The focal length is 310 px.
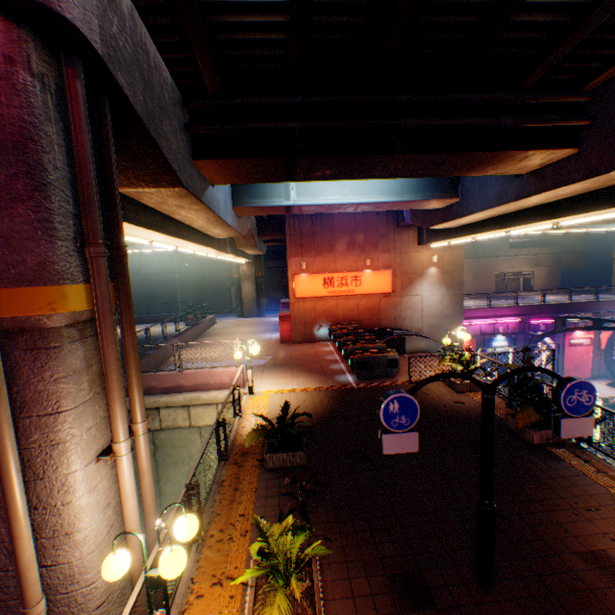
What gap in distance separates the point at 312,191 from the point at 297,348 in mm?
10258

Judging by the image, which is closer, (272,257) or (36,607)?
(36,607)

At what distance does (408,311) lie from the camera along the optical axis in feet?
70.8

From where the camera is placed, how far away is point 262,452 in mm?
8547

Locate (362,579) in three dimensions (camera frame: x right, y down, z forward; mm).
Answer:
(882, 4350, 4910)

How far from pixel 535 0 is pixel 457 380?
34.9 ft

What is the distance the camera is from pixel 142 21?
5266 mm

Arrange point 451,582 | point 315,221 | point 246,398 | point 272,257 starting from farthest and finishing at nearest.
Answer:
point 272,257 > point 315,221 > point 246,398 > point 451,582

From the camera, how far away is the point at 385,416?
4.23 meters

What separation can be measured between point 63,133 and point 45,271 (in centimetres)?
170

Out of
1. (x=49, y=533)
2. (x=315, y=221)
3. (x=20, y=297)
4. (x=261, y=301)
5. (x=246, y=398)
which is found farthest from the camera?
(x=261, y=301)

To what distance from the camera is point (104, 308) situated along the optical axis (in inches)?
156

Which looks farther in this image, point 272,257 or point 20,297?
point 272,257

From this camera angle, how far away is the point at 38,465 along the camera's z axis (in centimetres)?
370

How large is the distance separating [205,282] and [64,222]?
44.9m

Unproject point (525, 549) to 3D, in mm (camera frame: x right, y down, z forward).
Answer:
(3741, 4154, 5285)

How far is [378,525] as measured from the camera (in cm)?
593

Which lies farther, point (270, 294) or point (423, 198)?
point (270, 294)

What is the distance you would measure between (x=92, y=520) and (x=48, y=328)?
2.58m

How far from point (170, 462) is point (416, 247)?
18900 millimetres

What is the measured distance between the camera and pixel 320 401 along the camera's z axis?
11.7 m

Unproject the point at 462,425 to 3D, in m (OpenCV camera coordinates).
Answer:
(4.75, 3.60, 9.41)

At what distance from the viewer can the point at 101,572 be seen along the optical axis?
411cm
